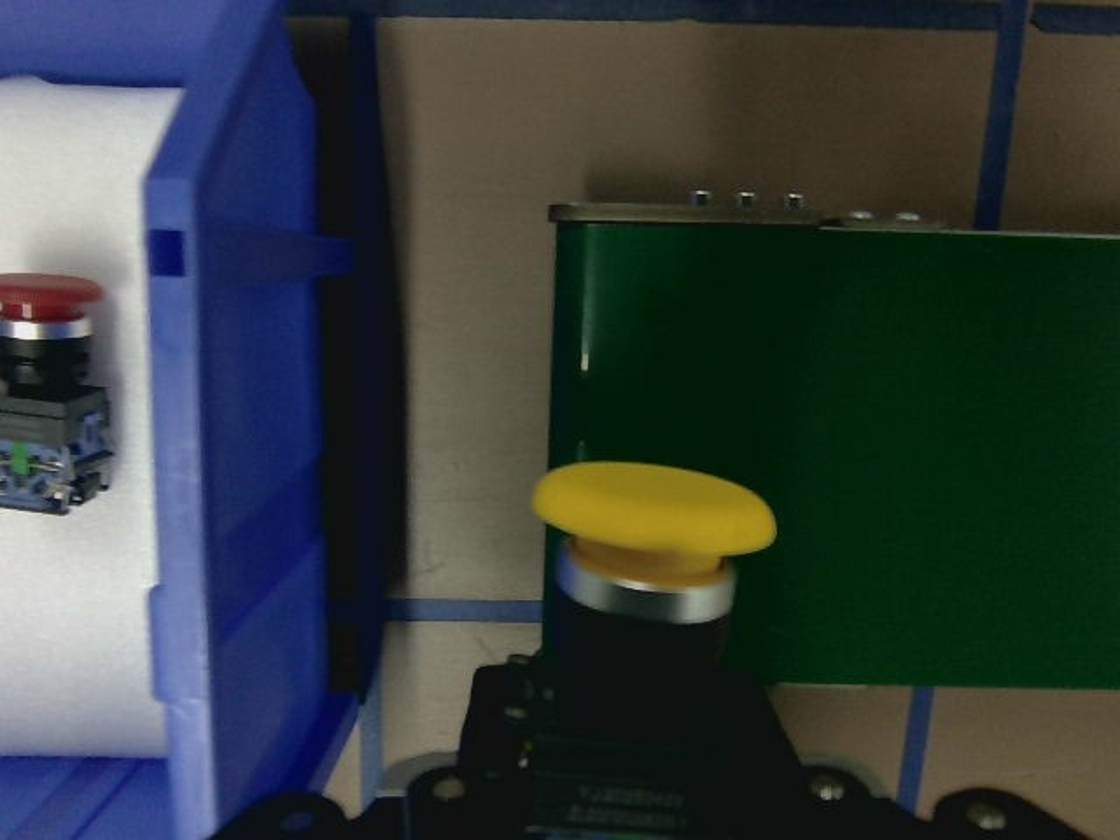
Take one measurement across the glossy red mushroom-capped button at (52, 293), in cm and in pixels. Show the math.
True span ≈ 1.6 cm
Edge pixels: (52, 275), (52, 321)
Span in the image = 321 − 275 = 46 px
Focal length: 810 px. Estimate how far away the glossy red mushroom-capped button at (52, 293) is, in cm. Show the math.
Depth = focal length × true span ÷ span in the image = 810 × 1.6 ÷ 46 = 28.2 cm
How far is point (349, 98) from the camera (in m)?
0.304
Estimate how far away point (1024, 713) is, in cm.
35.5
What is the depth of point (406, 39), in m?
0.301
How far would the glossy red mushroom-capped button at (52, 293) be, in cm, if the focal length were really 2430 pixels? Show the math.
Depth = focal length × true span ÷ span in the image = 2430 × 1.6 ÷ 46 = 84.5 cm
